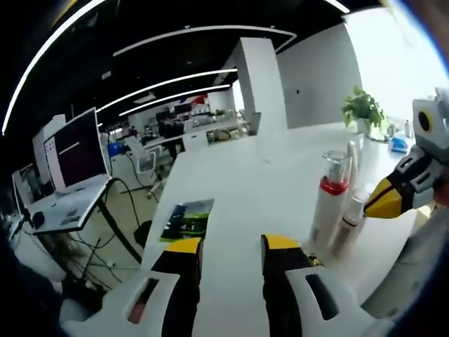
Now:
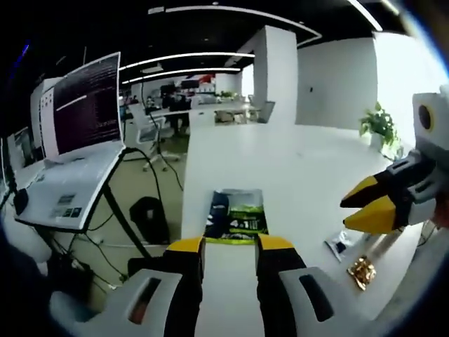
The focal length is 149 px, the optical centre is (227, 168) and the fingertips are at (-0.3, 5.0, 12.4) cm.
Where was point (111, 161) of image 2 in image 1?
[101, 187]
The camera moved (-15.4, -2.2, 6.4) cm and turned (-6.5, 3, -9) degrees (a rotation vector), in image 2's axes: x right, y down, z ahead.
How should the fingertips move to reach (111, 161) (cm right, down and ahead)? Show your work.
In image 1: (101, 187)
Lens distortion: too large to triangulate
Depth by eye ≈ 23.7 cm
Right of the camera ≈ -23.8 cm
Down from the camera ≈ -1.4 cm
From the fingertips = (right, down, depth) - fingertips = (-23.8, -1.4, 23.7) - (-0.3, 5.0, 12.4) = (-23.5, -6.4, 11.3) cm
If I closed now, would that point be between the fingertips? no
